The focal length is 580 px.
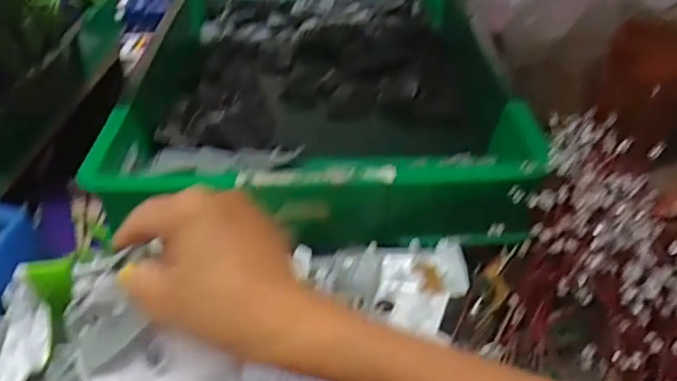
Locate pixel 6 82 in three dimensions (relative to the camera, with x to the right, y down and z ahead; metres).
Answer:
(-0.361, -0.117, 0.603)

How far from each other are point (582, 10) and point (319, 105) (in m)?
0.290

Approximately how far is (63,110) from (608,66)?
0.621 metres

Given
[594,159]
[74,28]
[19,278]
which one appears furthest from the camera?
[74,28]

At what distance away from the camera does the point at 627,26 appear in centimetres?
51.5

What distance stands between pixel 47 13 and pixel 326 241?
19.18 inches

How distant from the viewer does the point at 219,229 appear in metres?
0.264

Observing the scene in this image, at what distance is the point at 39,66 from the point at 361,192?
45.2cm

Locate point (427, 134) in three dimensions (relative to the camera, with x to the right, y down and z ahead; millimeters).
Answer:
(94, -60, 620)

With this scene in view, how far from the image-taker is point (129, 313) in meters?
0.317

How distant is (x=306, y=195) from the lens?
1.429 feet

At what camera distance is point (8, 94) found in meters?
0.589

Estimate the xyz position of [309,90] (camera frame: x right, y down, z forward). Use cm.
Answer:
(-3.5, -12.1, 68.9)

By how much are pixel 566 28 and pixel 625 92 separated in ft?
0.389

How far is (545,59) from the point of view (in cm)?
63.4

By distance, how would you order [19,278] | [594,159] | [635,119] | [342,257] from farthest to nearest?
[635,119], [342,257], [594,159], [19,278]

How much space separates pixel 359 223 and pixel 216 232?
0.221m

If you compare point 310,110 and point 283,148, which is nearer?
point 283,148

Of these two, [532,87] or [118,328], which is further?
[532,87]

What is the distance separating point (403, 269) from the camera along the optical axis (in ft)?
1.501

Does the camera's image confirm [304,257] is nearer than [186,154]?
Yes

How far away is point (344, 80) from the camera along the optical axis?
0.691m

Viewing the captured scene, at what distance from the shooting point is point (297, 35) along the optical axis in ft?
2.523
